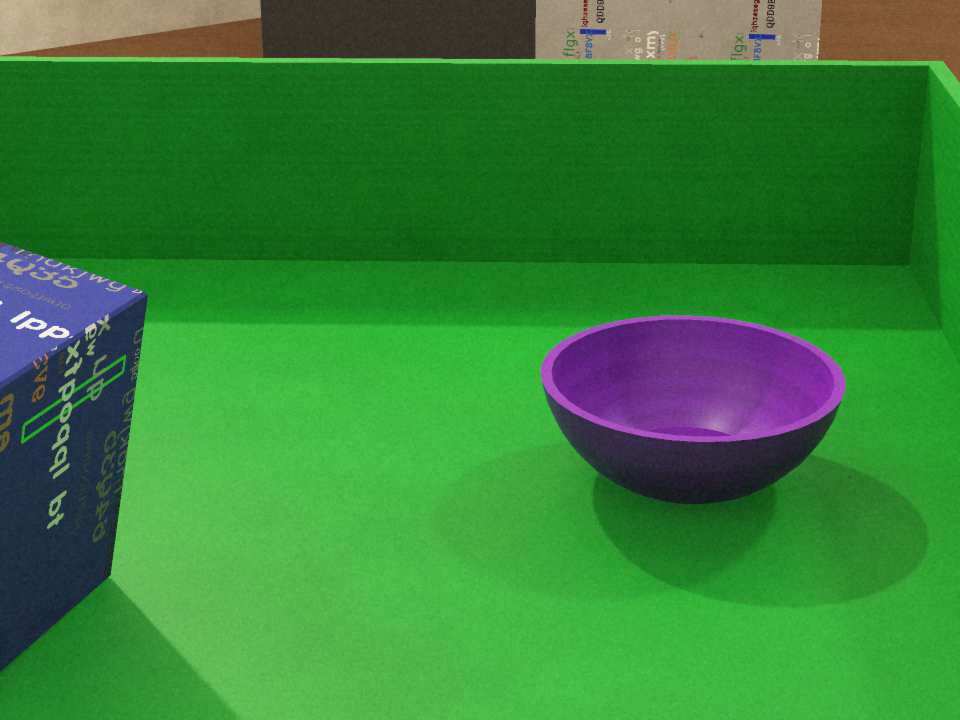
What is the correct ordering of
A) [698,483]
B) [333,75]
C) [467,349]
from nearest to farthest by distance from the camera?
[698,483]
[467,349]
[333,75]

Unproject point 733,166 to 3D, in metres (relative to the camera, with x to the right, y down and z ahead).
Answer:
(0.088, -0.067, 0.632)

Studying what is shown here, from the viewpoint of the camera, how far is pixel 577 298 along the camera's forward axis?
0.618 m

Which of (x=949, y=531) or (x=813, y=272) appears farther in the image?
(x=813, y=272)

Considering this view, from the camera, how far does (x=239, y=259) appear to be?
652 mm

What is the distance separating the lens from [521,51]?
10.535 ft

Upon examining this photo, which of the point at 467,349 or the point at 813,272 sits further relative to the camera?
the point at 813,272

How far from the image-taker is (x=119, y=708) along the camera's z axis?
0.401 meters

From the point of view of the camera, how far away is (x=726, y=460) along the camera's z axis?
1.499ft

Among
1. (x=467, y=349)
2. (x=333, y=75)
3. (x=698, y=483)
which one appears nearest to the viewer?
(x=698, y=483)

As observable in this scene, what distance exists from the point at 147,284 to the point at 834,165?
240 millimetres

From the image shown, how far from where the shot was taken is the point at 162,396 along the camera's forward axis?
548 mm

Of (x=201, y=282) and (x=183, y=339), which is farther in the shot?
(x=201, y=282)

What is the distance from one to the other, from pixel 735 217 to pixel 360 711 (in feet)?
0.966

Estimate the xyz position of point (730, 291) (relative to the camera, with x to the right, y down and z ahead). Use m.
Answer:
(0.085, -0.023, 0.623)

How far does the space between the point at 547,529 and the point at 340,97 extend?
213mm

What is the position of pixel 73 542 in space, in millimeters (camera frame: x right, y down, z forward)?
(-94, 42, 425)

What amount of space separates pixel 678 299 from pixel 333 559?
201mm

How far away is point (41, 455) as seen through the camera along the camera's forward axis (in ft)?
1.293

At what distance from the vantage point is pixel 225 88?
626mm

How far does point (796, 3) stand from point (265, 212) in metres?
1.587

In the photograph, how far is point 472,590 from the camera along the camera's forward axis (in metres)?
0.446

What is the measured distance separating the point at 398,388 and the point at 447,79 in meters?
0.126
